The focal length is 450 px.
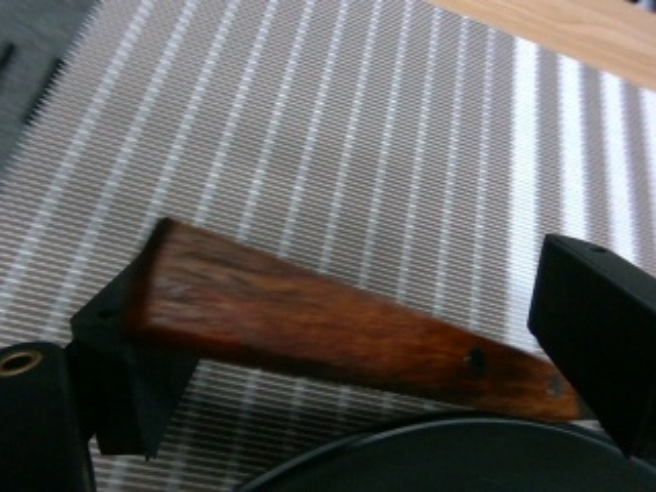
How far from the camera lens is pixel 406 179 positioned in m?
0.153

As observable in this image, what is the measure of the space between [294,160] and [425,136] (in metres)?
0.051

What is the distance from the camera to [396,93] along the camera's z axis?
165 millimetres

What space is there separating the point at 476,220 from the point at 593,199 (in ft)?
0.186

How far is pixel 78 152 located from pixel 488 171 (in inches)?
5.35

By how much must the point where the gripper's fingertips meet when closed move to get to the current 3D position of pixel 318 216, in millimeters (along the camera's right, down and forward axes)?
(-14, -17, 26)

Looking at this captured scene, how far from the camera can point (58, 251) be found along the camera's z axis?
0.383 ft

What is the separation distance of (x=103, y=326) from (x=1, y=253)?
2.74 inches

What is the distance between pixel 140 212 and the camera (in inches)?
4.95

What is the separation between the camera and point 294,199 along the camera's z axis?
5.49 inches

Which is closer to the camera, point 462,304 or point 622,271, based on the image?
point 622,271

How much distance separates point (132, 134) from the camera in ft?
0.436

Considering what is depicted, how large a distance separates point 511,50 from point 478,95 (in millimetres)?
34

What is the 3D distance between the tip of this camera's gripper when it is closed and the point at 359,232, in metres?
0.031

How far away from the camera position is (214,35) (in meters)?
0.152

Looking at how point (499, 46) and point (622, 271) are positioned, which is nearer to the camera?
point (622, 271)

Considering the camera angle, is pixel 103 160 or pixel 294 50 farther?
pixel 294 50

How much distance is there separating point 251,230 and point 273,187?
16 mm

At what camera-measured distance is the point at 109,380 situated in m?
0.066

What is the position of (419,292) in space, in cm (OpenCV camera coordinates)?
(2.9, 1.5, 14.0)

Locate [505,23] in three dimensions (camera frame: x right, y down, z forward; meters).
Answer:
(0.078, -0.098, 0.195)

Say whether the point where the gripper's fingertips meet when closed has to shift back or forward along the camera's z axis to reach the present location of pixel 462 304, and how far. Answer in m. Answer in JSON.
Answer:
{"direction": "forward", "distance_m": 0.029}

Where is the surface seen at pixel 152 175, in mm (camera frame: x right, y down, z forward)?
(-51, -21, 130)

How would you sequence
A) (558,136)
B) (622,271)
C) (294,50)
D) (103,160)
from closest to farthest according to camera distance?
(622,271)
(103,160)
(294,50)
(558,136)

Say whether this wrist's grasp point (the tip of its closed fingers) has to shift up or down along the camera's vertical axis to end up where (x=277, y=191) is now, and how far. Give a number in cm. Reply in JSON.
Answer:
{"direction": "up", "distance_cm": 2.4}

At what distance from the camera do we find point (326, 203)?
142 mm

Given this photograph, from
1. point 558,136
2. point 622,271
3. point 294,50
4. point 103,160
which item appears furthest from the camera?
point 558,136
